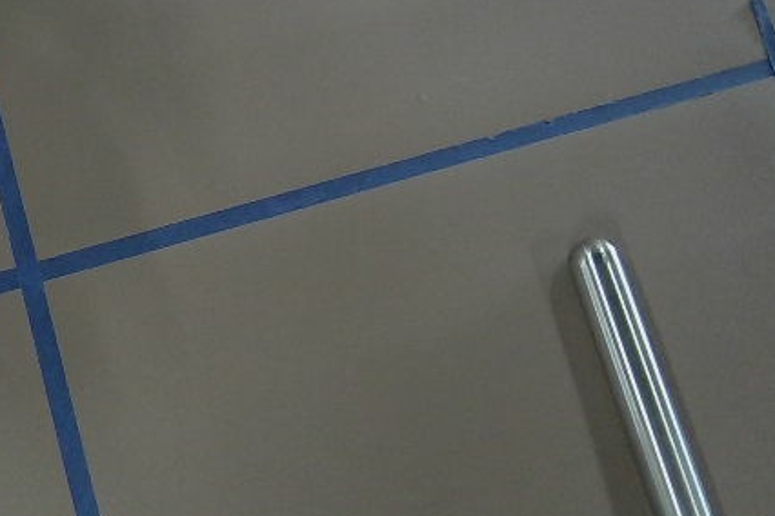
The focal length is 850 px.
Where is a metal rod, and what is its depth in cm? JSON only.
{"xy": [623, 329], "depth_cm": 40.9}
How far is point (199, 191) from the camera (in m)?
0.407
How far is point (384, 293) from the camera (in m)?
0.407
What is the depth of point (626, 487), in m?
0.400
